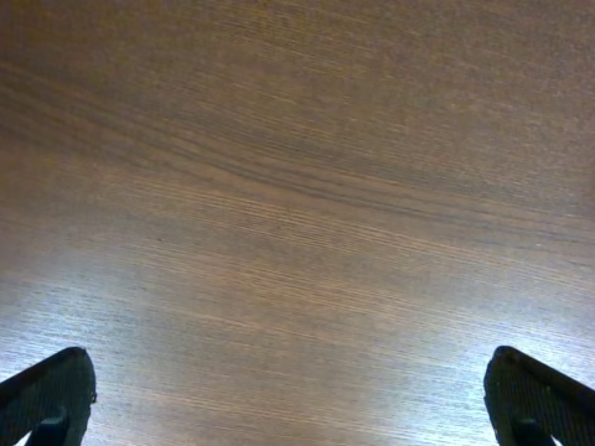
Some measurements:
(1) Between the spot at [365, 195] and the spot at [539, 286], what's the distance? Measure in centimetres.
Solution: 15.1 cm.
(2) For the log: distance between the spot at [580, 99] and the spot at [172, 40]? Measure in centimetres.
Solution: 27.6 cm.
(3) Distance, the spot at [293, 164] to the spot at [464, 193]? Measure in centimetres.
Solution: 12.2 cm.
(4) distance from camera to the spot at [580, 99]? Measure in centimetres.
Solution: 27.2 cm.
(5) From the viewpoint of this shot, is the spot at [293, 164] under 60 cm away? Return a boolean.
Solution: True
